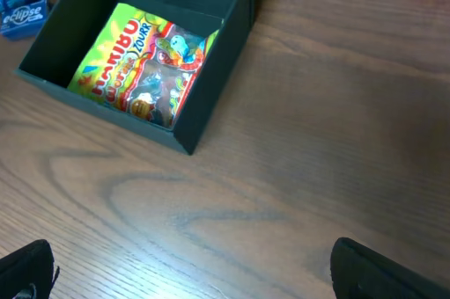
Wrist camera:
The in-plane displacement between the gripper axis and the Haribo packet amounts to 6.1 cm to the left and 2.3 cm up.
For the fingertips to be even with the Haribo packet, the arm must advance 28.1 cm.
